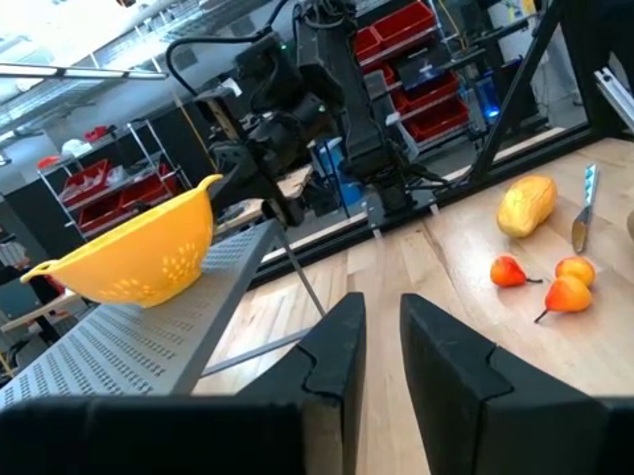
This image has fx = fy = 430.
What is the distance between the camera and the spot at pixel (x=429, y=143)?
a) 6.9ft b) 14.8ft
b)
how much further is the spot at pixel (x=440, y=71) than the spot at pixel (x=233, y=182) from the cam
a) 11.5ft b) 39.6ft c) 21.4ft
a)
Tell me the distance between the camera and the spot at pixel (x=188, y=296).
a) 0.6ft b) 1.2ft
b)
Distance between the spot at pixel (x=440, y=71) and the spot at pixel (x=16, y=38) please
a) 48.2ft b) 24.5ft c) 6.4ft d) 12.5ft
d)
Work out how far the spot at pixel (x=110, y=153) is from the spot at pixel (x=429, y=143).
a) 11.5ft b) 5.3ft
a)
